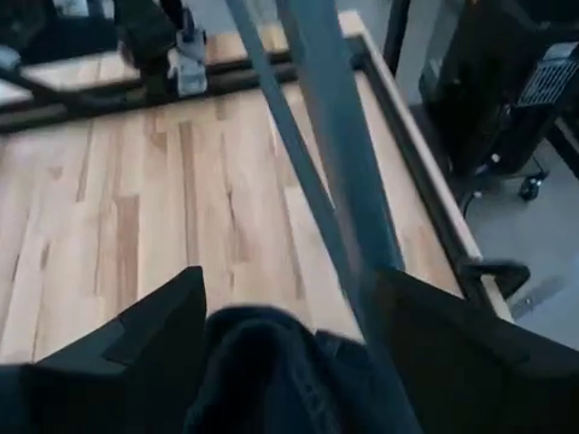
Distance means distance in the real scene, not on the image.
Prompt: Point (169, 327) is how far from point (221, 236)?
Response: 48.1 centimetres

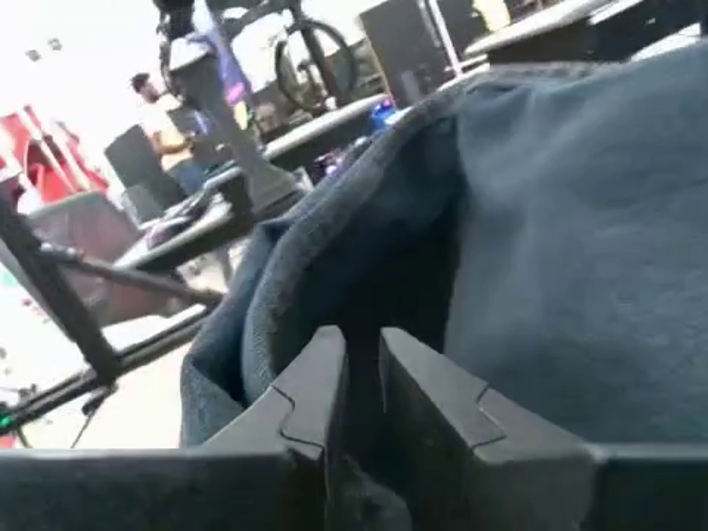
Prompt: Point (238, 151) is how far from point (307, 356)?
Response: 69.8 centimetres

